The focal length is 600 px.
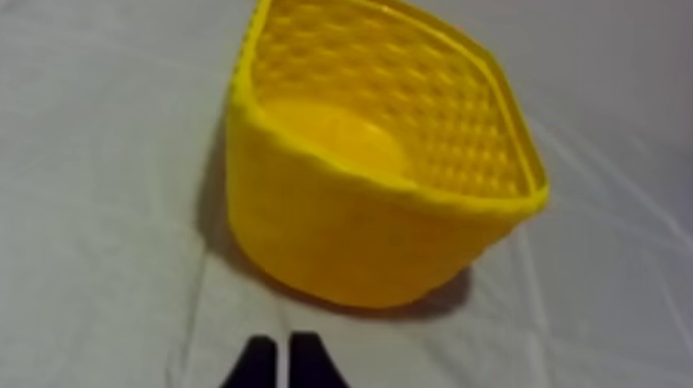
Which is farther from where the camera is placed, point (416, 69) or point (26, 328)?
point (416, 69)

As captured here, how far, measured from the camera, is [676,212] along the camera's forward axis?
61.1 centimetres

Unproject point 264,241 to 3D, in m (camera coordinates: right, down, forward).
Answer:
(-0.043, 0.025, 0.313)

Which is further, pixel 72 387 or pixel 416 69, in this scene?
pixel 416 69

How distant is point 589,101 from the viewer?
2.312ft

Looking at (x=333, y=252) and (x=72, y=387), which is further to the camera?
(x=333, y=252)

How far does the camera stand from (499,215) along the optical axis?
0.959 feet

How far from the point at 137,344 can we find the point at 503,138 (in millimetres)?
253

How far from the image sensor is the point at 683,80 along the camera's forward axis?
2.238 ft

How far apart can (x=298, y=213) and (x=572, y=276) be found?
0.264m

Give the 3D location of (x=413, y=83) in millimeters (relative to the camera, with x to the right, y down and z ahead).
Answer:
(51, -84, 449)

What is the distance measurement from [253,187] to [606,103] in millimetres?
573

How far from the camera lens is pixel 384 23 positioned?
434 millimetres

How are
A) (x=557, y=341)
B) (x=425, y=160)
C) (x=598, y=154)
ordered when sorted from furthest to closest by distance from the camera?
(x=598, y=154)
(x=425, y=160)
(x=557, y=341)

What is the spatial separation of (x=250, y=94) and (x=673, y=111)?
26.04 inches

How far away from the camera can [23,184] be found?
0.320 meters

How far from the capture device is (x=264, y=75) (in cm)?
42.2

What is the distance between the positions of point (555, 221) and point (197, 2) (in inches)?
15.36

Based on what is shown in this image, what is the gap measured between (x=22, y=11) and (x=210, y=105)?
0.201 m

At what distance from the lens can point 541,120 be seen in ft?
2.057

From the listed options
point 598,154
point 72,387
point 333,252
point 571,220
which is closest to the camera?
point 72,387

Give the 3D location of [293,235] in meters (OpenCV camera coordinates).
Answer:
(-0.027, 0.021, 0.300)

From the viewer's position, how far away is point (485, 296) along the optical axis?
0.394 metres
